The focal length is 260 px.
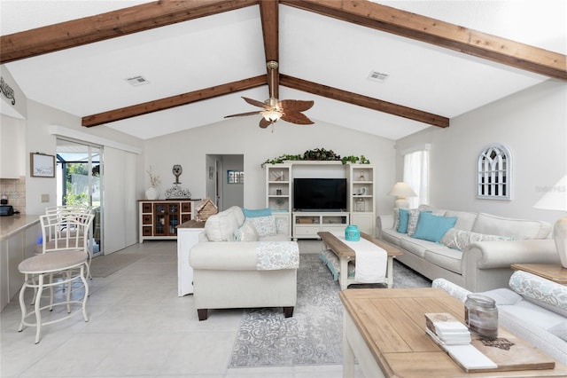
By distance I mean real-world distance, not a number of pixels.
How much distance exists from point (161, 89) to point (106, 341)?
3.39 meters

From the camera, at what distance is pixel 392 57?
3070 millimetres

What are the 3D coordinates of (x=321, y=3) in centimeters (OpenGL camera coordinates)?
(35, 172, -238)

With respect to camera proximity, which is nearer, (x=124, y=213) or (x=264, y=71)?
(x=264, y=71)

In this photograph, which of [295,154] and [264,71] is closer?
[264,71]

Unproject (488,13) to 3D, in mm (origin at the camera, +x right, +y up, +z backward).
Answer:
(1737, 1482, -2180)

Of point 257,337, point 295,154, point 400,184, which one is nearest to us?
point 257,337

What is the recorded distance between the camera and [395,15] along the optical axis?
238cm

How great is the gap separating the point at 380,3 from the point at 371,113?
2.85m

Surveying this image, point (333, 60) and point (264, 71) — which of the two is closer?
point (333, 60)

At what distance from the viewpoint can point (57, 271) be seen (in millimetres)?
2160

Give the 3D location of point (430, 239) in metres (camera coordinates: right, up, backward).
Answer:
(2.06, -0.70, -3.62)

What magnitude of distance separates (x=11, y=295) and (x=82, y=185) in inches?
75.5

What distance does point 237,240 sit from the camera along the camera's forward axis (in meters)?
2.65

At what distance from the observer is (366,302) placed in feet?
4.37

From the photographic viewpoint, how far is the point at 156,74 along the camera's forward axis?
3523 mm

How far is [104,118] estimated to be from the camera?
424 cm

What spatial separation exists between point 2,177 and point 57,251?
1.19 metres

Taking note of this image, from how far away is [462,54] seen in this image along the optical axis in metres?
2.74

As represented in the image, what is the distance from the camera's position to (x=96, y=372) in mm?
1731

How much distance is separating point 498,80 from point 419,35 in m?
1.31

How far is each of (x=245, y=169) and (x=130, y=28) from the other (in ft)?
13.1

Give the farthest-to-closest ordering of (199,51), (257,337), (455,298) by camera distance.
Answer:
(199,51)
(257,337)
(455,298)
